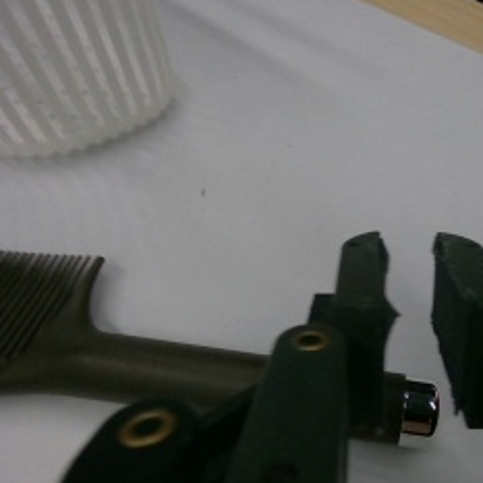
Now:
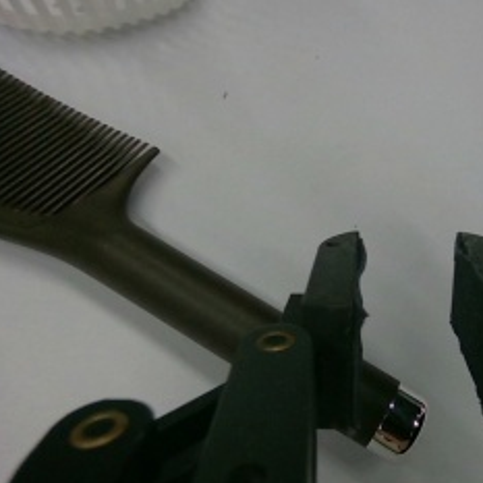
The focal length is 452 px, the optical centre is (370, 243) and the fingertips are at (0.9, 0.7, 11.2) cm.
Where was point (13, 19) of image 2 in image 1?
[2, 148]
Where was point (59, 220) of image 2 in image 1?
[28, 355]
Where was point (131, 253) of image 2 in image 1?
[115, 355]
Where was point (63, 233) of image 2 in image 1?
[36, 365]
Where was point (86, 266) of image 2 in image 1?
[70, 388]
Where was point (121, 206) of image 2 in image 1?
[86, 319]
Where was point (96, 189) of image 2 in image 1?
[55, 314]
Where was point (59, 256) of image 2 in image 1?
[39, 390]
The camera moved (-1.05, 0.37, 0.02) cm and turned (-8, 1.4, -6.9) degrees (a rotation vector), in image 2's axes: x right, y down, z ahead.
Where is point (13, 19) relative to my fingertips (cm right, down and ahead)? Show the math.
Match in image 1: (2, 148)
Lens distortion: small
Without the rotation = (2, 148) rotated by (8, -1.4, 6.9) degrees = (-16, 29)
Disparity in x = -16 - 13 = -29 px
Pixels from centre = -16 - 370 = -386 px
Depth = (focal length * move right - pixels from centre * move ahead) / disparity = (452 * (-1.05) - (-386) * 0.02) / (-29) = (-474.6 - (-7.72)) / (-29) = -466.88 / (-29) = 16.1 cm
Right of the camera = (x - centre x) * depth / focal length = (13 - 370) * 16.1 / 452 = -12.7 cm
Down from the camera = (y - centre y) * depth / focal length = (19 - 243) * 16.1 / 452 = -8.0 cm
Offset = (right, down, depth) - fingertips = (-12.7, -8.0, 16.1) - (0.9, 0.7, 11.2) = (-13.6, -8.7, 4.9) cm
If I closed now, would that point be between the fingertips? no
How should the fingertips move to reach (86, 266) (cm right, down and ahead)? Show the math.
Match in image 1: (70, 388)
Lens distortion: small
Without the rotation = (70, 388) rotated by (8, -1.4, 6.9) degrees = (51, 286)
Disparity in x = 51 - 86 = -35 px
Pixels from centre = 51 - 370 = -319 px
Depth = (focal length * move right - pixels from centre * move ahead) / disparity = (452 * (-1.05) - (-319) * 0.02) / (-35) = (-474.6 - (-6.38)) / (-35) = -468.22 / (-35) = 13.4 cm
Right of the camera = (x - centre x) * depth / focal length = (86 - 370) * 13.4 / 452 = -8.4 cm
Down from the camera = (y - centre y) * depth / focal length = (266 - 243) * 13.4 / 452 = 0.7 cm
Offset = (right, down, depth) - fingertips = (-8.4, 0.7, 13.4) - (0.9, 0.7, 11.2) = (-9.3, 0.0, 2.2) cm
If I closed now, would that point be between the fingertips? no
